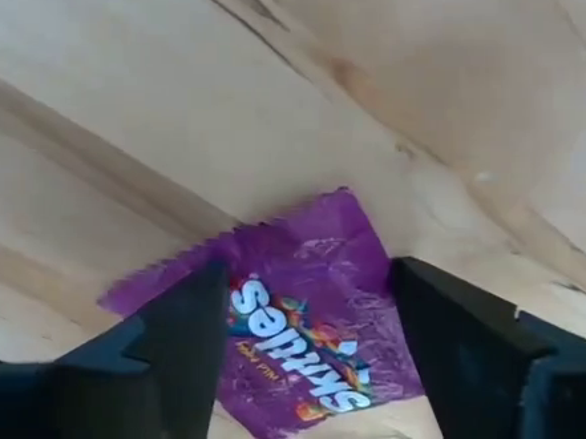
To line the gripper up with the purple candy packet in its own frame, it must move 2.9 cm down.
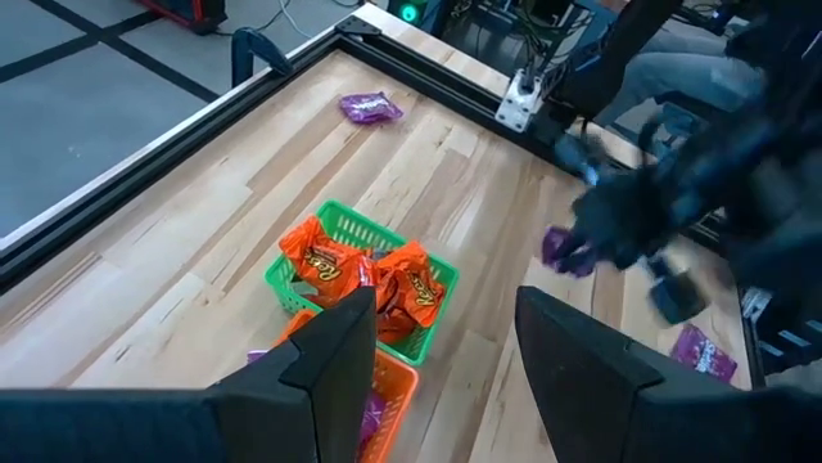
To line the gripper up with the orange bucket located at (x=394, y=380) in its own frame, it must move 17.7 cm down.
